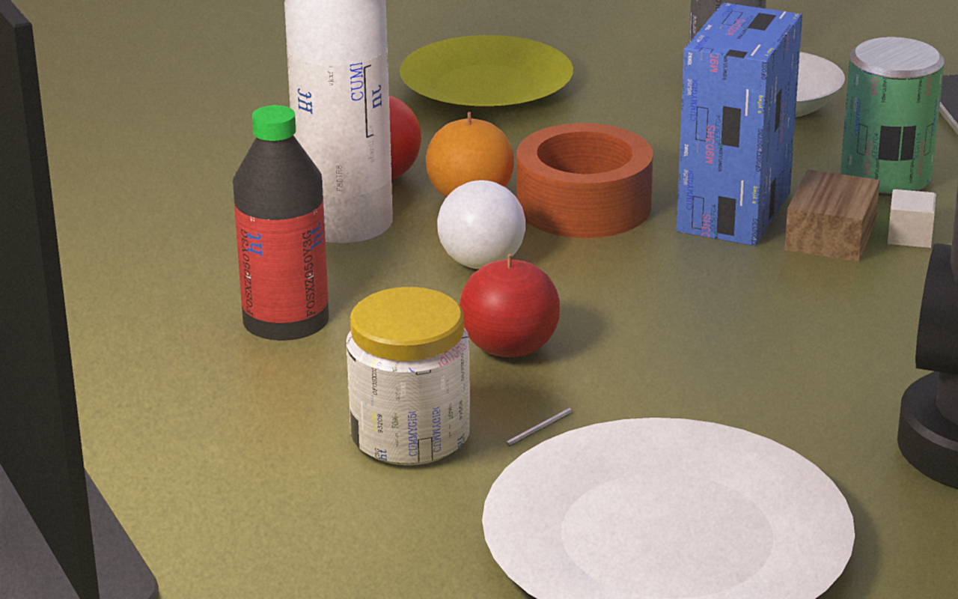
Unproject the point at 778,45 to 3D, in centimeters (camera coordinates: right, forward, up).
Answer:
(22.4, 165.7, 19.0)

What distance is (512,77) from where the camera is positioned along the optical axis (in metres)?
1.98

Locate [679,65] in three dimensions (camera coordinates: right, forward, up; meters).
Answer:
(0.182, 2.008, 0.212)

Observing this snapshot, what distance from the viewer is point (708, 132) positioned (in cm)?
167.9

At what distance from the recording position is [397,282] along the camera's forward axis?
1.67 m

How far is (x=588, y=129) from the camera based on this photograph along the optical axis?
5.845 ft

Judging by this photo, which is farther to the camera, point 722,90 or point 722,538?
point 722,90

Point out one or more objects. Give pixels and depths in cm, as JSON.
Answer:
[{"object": "block", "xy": [831, 215], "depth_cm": 167.6}]

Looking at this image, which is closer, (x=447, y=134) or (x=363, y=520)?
(x=363, y=520)

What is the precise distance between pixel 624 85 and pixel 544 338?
481 mm

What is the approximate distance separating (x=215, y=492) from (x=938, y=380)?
1.559ft

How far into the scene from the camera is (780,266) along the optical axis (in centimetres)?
168.2

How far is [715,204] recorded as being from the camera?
170.5 centimetres

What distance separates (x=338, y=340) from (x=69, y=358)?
22.12 inches

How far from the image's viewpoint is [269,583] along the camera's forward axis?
134.4 centimetres

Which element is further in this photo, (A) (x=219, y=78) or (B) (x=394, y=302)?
(A) (x=219, y=78)

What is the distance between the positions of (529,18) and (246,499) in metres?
0.82

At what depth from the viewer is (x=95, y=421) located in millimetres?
1502
